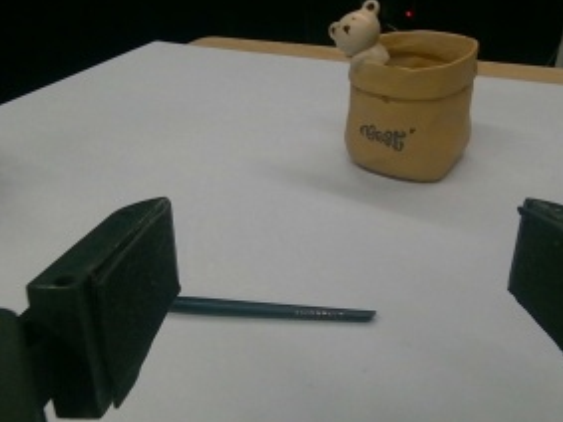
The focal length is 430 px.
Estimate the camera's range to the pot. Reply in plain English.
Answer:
25.1 centimeters or so.
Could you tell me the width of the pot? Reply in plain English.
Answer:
7.2 centimeters
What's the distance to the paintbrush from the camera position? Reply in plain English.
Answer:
Somewhere near 20.9 centimeters.
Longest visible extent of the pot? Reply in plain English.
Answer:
Somewhere around 10.2 centimeters.
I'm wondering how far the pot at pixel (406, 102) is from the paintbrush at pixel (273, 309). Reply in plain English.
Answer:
Looks like 13.9 centimeters.
